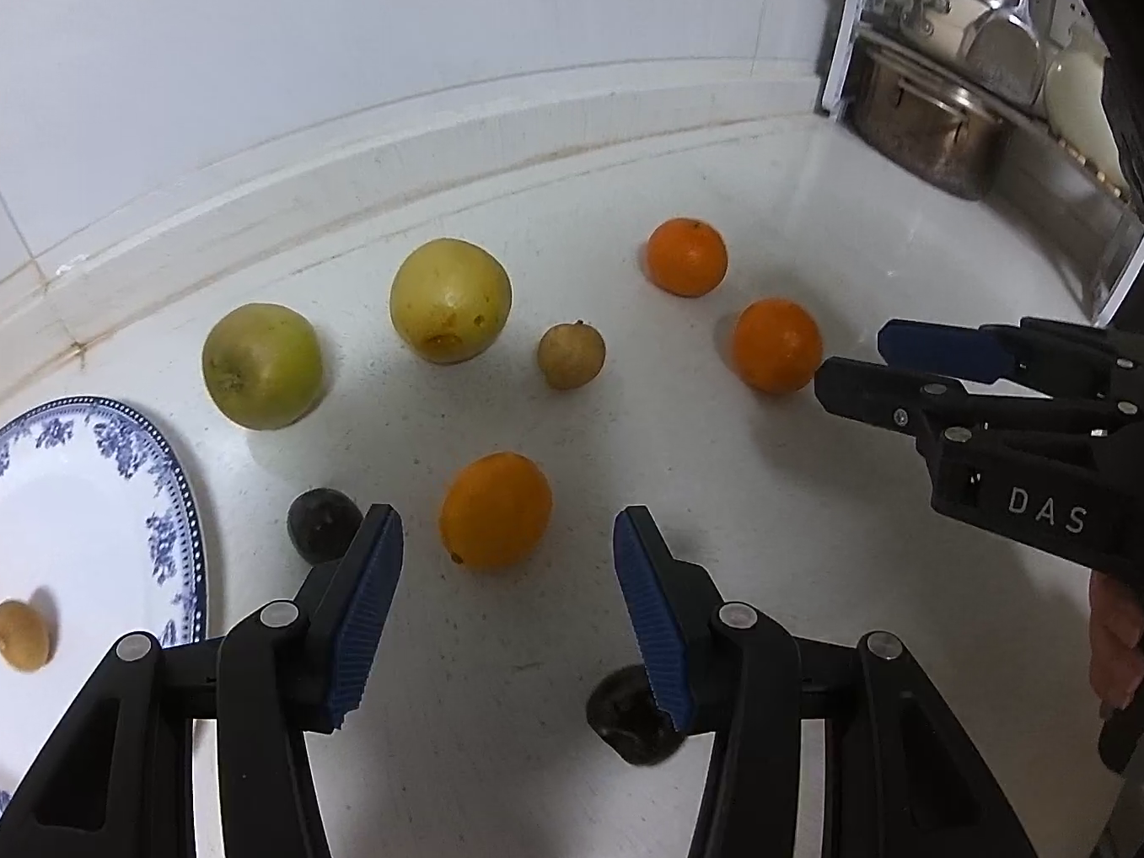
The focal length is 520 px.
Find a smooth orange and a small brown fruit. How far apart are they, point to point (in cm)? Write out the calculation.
Smooth orange: pixel (496, 506), depth ≈ 14.4 cm
Small brown fruit: pixel (572, 351), depth ≈ 19.0 cm
Offset across the image ≈ 5.4 cm
Depth offset = 19.0 - 14.4 = 4.6 cm
Straight-line distance = √(offset across the image² + depth offset²) = √(5.4² + 4.6²) = 7.1 cm
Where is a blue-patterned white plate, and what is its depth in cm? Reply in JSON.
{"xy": [71, 511], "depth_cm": 15.8}
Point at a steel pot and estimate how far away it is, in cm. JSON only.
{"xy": [914, 134], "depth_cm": 34.4}
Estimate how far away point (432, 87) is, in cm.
26.8
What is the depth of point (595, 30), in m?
0.289
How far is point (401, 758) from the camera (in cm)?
11.8
